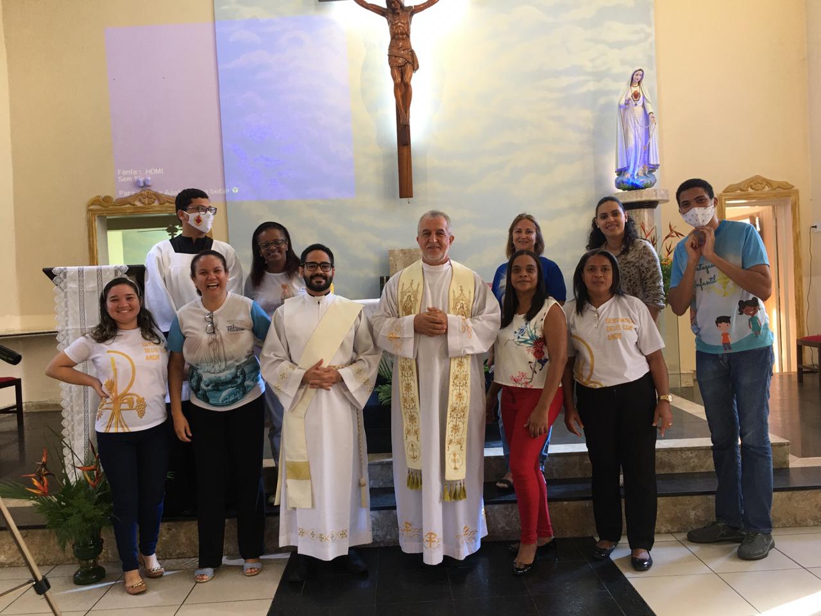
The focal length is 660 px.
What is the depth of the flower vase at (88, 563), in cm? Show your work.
Endpoints: (86, 538), (89, 585)
Real size ≈ 21.1 cm
Size in pixels = √((89 − 86)² + (585 − 538)²) = 47 px
Depth = focal length × real size ÷ size in pixels = 660 × 21.1 ÷ 47 = 296.3 cm
